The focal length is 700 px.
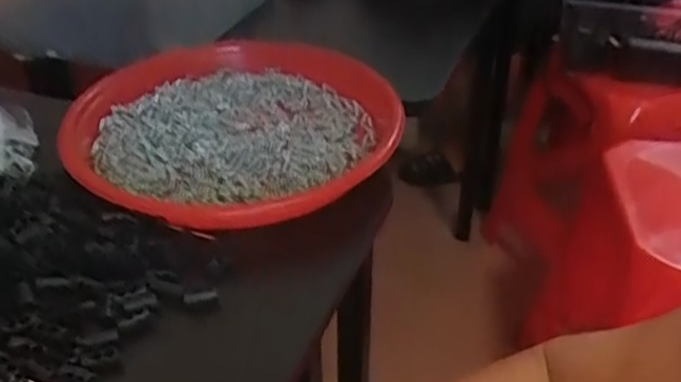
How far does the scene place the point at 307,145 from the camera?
0.50 metres

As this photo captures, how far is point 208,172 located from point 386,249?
1.03m

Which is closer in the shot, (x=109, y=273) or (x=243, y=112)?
(x=109, y=273)

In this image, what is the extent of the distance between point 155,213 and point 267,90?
0.563 feet

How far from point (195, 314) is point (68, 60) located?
1.178 ft

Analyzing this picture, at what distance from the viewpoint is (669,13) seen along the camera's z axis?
1277mm

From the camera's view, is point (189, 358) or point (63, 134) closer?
point (189, 358)

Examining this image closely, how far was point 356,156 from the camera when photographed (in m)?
0.49

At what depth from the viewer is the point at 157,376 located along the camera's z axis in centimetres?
37.4

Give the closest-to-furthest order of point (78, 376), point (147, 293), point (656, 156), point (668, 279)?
point (78, 376)
point (147, 293)
point (668, 279)
point (656, 156)

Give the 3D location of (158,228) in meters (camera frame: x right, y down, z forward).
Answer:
(-0.111, 0.023, 0.431)

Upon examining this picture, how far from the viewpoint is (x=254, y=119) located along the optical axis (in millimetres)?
534

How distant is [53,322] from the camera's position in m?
0.36

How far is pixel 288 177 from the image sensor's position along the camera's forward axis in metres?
0.47

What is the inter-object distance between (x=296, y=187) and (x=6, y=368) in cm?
20.3

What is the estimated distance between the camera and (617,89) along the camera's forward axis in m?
1.16

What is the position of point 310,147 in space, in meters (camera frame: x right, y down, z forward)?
(-0.021, -0.031, 0.500)

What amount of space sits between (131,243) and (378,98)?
21.3 centimetres

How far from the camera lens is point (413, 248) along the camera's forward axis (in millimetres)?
1477

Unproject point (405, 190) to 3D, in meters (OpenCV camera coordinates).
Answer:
(0.153, -0.001, 1.668)

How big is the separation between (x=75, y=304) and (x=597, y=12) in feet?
3.12

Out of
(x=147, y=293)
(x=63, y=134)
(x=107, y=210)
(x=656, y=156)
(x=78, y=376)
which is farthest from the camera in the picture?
(x=656, y=156)

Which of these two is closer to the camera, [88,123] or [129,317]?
[129,317]
